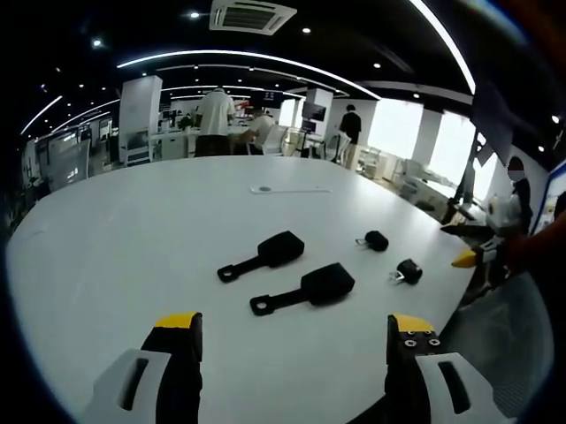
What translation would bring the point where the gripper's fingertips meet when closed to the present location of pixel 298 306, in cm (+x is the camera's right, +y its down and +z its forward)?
(0.5, 6.2, 14.7)

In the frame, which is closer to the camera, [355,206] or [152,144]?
[355,206]

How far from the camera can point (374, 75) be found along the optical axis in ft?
10.693

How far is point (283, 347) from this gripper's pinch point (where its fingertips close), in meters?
0.129

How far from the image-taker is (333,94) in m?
4.908

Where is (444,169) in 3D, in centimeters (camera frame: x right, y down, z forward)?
(329.7, -124.1, 295.2)

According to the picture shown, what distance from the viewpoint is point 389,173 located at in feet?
12.879

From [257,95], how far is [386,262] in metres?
3.483

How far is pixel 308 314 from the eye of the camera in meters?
0.253

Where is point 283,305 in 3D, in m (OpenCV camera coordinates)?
(-0.013, 0.116, 0.259)

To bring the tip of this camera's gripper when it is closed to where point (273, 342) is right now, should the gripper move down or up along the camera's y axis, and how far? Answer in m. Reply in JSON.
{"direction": "down", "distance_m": 0.090}

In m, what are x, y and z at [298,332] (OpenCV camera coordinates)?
(0.008, 0.143, 0.224)

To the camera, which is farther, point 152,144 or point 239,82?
point 239,82

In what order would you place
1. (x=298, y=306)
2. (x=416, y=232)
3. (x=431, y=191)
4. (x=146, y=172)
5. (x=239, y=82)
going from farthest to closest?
1. (x=239, y=82)
2. (x=431, y=191)
3. (x=146, y=172)
4. (x=416, y=232)
5. (x=298, y=306)

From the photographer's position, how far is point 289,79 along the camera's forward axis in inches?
184.20

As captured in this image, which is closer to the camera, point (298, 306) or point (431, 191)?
point (298, 306)

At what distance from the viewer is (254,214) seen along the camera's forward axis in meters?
0.476

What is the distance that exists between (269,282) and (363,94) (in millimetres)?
6009

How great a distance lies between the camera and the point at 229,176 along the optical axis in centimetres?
70.4

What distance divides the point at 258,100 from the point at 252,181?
2.967 metres

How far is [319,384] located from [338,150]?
3017 mm

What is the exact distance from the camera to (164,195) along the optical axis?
49.3 cm

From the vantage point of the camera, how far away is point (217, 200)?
1.666 ft

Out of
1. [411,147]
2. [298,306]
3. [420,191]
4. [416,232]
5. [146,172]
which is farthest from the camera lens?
[411,147]

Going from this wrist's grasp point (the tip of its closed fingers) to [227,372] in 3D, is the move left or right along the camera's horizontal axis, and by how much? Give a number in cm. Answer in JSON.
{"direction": "left", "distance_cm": 7.8}

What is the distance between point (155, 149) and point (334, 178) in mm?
3159

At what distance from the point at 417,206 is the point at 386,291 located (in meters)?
2.230
